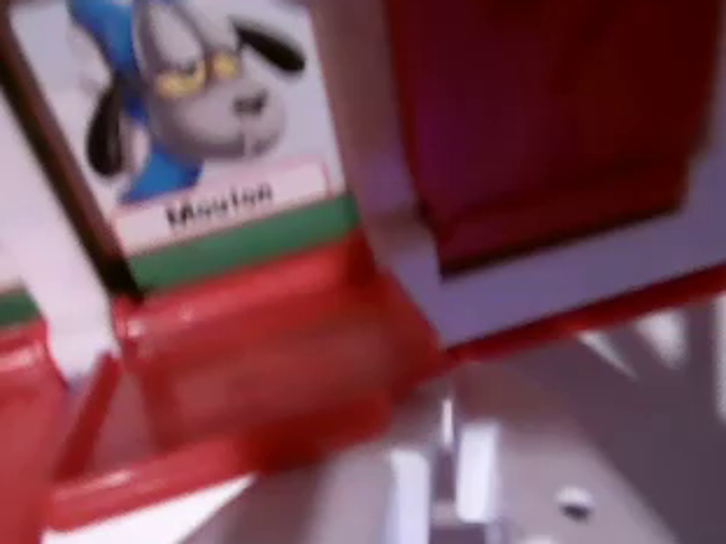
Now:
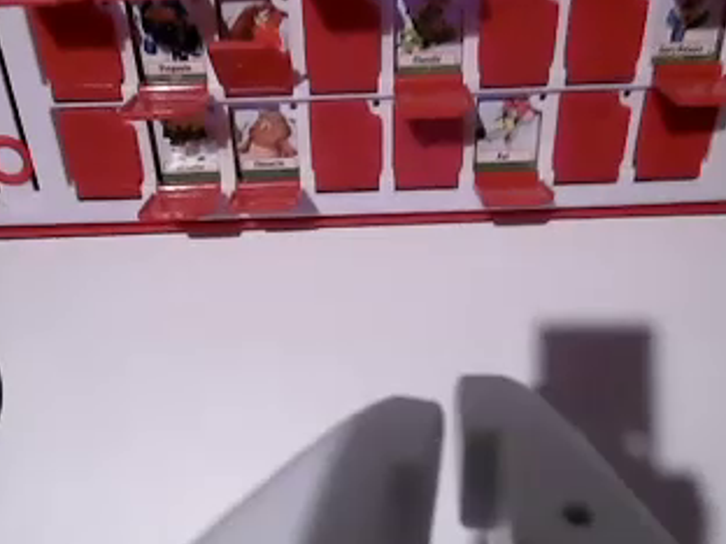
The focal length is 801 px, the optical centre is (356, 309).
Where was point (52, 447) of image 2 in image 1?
out of view
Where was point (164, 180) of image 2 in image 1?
out of view
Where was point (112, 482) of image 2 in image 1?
out of view
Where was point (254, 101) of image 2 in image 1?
out of view
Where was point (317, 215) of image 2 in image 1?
out of view
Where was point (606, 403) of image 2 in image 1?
out of view
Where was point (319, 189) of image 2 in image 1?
out of view
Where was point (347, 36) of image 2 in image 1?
out of view
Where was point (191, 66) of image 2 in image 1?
out of view
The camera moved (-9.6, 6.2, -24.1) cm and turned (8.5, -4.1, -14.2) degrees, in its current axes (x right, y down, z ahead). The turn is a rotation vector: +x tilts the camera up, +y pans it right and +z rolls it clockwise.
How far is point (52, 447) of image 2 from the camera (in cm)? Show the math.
Match in image 1: out of view, so can't triangulate
Depth by eye ≈ 31.6 cm
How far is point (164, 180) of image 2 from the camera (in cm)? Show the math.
Match in image 1: out of view, so can't triangulate
Depth by eye ≈ 31.9 cm
